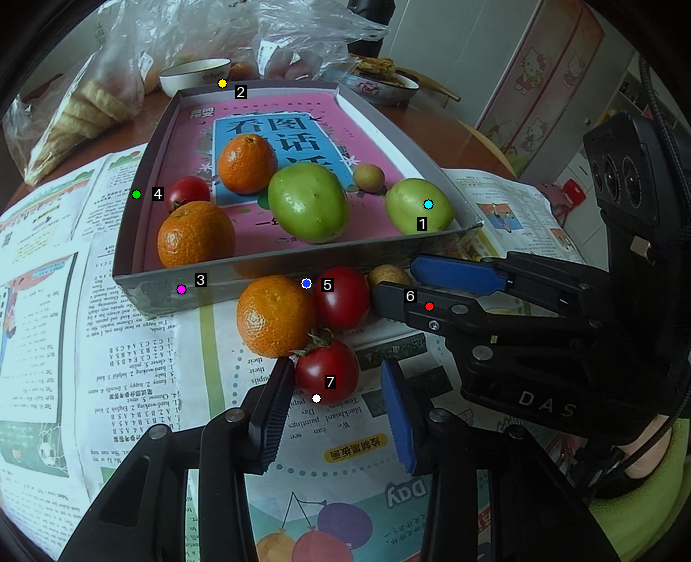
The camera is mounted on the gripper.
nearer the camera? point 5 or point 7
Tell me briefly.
Point 7.
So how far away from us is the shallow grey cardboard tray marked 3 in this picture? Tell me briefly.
Around 4.4 inches.
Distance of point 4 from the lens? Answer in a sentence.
I'd estimate 4.9 inches.
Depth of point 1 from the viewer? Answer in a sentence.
I'd say 6.0 inches.
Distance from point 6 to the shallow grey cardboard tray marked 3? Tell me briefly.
Best guess: 4.5 inches.
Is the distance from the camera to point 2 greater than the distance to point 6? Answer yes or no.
Yes
